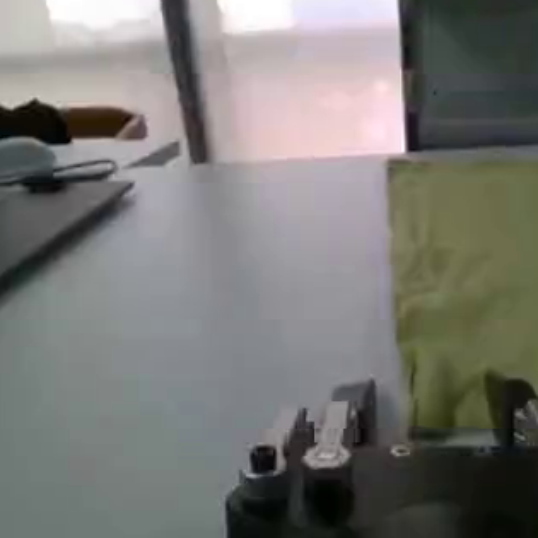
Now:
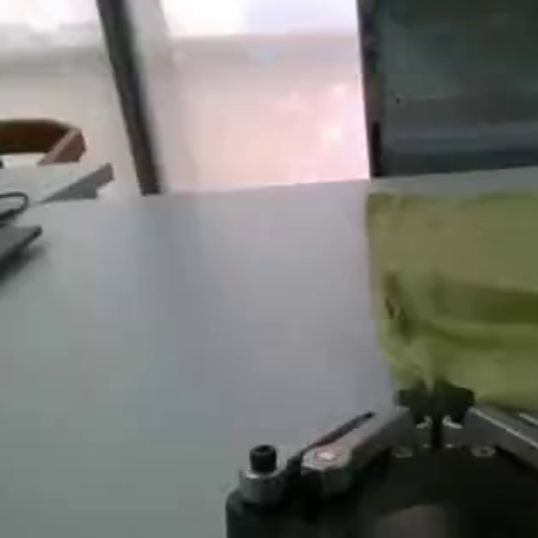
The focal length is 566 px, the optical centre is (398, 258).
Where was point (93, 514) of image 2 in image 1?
[197, 341]
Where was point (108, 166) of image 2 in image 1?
[175, 143]
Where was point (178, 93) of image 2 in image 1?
[231, 84]
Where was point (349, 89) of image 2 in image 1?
[390, 86]
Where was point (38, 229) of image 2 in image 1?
[130, 183]
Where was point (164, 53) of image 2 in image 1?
[218, 48]
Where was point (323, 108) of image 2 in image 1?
[364, 100]
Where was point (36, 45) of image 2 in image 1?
[105, 39]
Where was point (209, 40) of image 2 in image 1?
[260, 35]
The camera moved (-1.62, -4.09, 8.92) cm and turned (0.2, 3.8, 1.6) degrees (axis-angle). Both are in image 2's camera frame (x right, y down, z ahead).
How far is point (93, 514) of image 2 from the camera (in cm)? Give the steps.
Same point in image 1: (197, 341)
Lens distortion: small
Without the rotation = (197, 341) rotated by (-0.2, -3.8, -1.6) degrees = (156, 351)
Parallax in y = 351 - 514 = -163 px
Pixels from centre = 351 - 258 = 93 px
Depth = (focal length * move down - pixels from centre * move ahead) / parallax = (566 * (-4.09) - 93 * 8.92) / (-163) = (-2314.94 - 829.56) / (-163) = -3144.5 / (-163) = 19.3 cm
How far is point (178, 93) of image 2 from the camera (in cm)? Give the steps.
Same point in image 1: (231, 84)
Lens distortion: small
Without the rotation = (231, 84) rotated by (-0.2, -3.8, -1.6) degrees = (185, 88)
Parallax in x = 185 - 178 = 7 px, too small to triangulate
Estimated depth: about 162.7 cm
